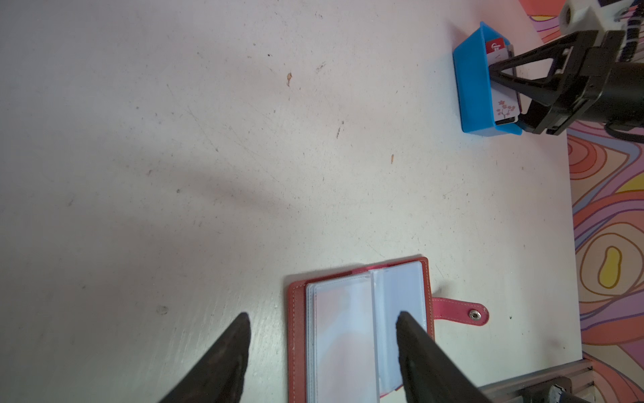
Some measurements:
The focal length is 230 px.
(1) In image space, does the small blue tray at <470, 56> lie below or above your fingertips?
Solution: Above.
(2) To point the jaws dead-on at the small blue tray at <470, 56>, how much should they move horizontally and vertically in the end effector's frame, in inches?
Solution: Right: 7.7 inches, up: 4.3 inches.
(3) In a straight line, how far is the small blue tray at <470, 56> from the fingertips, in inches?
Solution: Roughly 14.1 inches.
